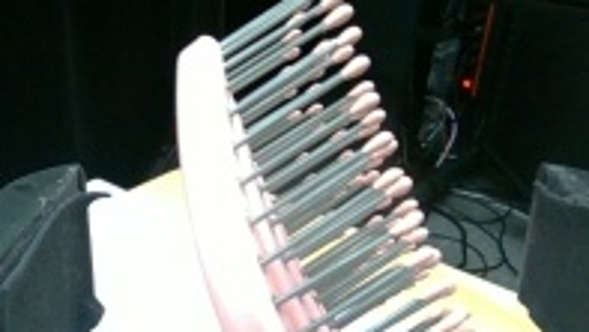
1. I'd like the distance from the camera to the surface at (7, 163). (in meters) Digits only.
1.20
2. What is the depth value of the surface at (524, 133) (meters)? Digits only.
1.74
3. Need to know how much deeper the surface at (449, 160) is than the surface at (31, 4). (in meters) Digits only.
0.74
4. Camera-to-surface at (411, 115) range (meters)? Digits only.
1.81
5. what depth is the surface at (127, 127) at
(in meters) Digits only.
1.42
